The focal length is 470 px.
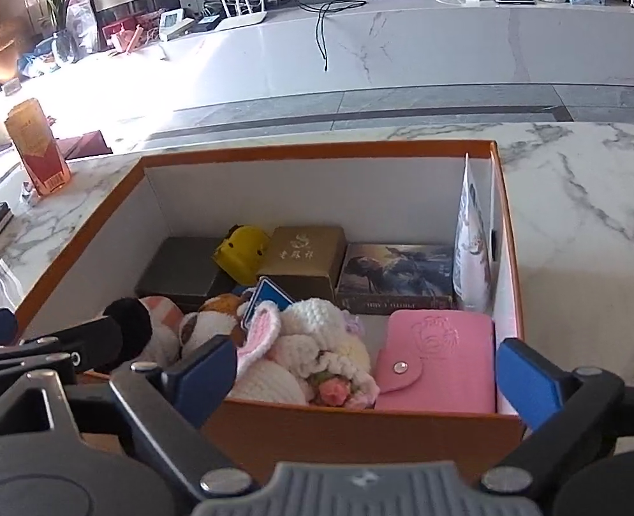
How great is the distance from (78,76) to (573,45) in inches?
82.72

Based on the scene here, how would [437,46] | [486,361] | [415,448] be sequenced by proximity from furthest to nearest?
[437,46], [486,361], [415,448]

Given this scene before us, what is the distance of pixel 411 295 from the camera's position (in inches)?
13.41

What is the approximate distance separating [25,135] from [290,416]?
24.32 inches

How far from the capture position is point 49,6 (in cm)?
178.1

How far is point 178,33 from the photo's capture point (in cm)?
178.6

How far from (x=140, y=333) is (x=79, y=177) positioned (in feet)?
1.630

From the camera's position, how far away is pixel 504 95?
1.524 metres

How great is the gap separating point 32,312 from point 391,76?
1.639 meters

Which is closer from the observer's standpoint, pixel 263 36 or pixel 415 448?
pixel 415 448

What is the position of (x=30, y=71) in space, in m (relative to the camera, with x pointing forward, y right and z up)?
(1.945, -1.477, 0.892)

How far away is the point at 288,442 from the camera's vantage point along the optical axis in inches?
8.15

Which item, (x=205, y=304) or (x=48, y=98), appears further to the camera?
(x=48, y=98)

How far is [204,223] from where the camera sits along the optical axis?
422 millimetres

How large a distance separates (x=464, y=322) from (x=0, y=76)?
260.9 centimetres

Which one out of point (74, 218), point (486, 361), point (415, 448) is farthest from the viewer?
point (74, 218)

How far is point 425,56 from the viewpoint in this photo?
1.594m

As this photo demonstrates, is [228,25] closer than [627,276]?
No

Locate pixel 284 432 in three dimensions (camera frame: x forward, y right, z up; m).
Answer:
(0.200, -0.015, -0.077)

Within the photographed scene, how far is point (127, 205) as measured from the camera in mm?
378

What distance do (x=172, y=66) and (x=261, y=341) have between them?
183.4 centimetres

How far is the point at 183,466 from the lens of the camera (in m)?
0.063

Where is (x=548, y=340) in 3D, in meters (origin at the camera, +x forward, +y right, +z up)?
(0.311, 0.165, -0.062)
